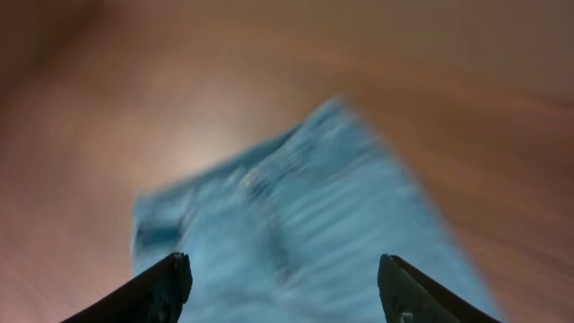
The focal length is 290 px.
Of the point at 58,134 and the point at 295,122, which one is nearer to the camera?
the point at 295,122

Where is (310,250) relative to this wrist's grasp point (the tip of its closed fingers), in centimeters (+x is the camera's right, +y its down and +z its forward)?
(3.6, 8.7, 29.8)

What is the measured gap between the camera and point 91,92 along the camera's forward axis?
583 millimetres

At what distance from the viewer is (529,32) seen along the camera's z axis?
1.144 feet

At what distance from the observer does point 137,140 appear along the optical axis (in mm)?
515

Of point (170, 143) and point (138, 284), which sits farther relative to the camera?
point (170, 143)

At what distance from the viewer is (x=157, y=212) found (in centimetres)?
45.3

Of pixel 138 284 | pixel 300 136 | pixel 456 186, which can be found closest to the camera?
pixel 138 284

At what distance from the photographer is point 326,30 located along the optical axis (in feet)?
1.648

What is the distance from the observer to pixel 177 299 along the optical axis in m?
0.086

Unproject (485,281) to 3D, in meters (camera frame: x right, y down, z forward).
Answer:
(0.242, 0.145, 0.346)

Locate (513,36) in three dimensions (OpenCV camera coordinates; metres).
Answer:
(0.287, -0.155, 0.360)

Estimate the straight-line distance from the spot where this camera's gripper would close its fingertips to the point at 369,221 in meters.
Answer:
0.326

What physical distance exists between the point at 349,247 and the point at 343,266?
0.026 meters

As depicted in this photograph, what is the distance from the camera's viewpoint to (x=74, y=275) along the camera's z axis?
43.4 centimetres

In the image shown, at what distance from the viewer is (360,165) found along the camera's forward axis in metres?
0.429

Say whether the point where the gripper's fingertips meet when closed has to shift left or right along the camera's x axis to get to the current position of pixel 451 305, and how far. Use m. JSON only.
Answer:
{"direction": "right", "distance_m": 0.036}

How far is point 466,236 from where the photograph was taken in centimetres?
36.8

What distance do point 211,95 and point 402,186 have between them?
0.357 m

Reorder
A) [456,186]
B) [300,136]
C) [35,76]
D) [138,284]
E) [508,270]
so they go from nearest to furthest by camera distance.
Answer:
[138,284] < [508,270] < [456,186] < [300,136] < [35,76]

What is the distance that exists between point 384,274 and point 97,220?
503 mm

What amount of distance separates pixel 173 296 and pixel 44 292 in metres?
0.504

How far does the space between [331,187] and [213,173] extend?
18.6 centimetres

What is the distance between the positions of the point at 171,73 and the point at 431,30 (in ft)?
1.500

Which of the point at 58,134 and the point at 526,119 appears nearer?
the point at 526,119

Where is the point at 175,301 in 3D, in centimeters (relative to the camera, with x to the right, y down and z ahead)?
(-3.2, 4.1, 8.5)

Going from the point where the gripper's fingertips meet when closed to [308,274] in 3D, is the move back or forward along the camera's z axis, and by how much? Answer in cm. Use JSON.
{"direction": "forward", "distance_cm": 28.7}
